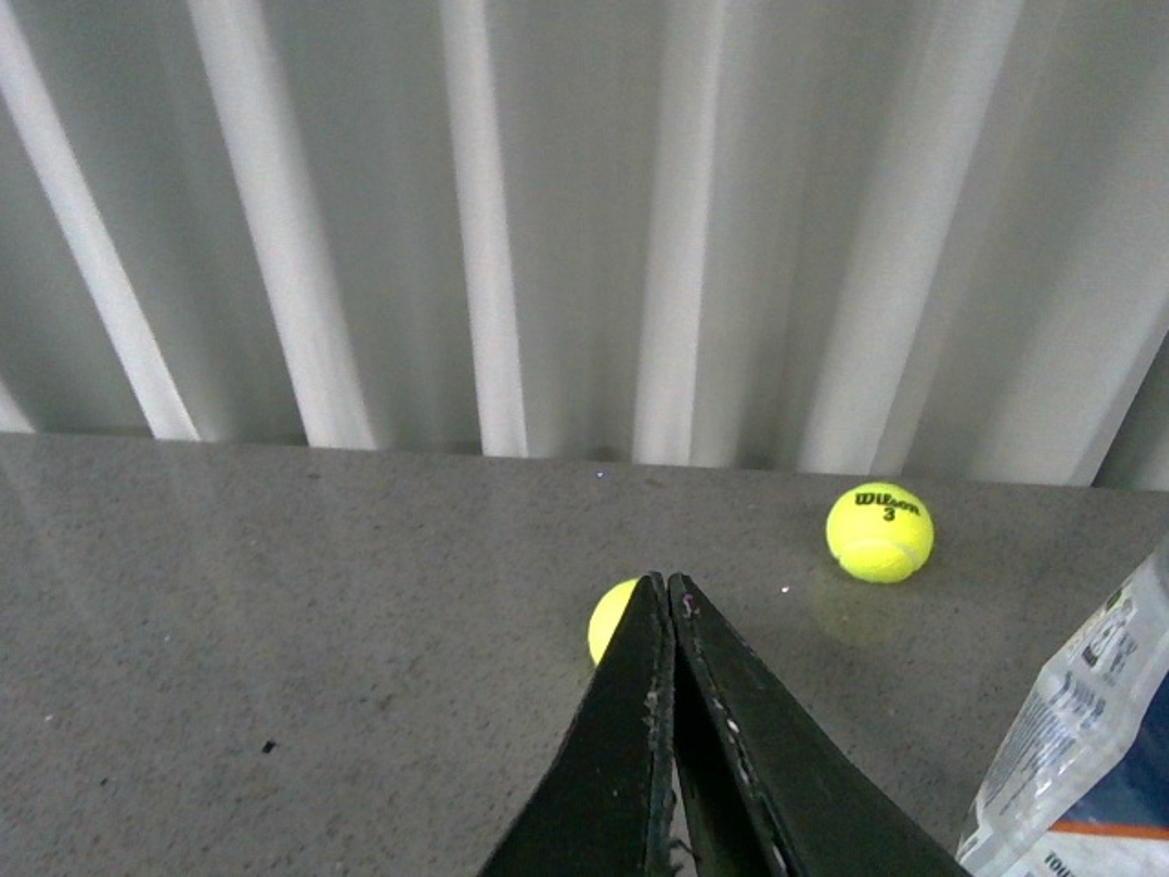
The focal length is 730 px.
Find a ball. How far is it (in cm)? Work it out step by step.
Position in the image: (879, 530)
Edge pixels: (826, 532), (934, 532)
Size in pixels = 934 - 826 = 108 px
Physical size ≈ 6.9 cm
Depth = focal length × physical size / size in pixels = 730 × 6.9 / 108 = 46.6 cm
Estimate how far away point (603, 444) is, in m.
0.63
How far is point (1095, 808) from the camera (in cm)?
25.9
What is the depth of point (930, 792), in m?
0.38
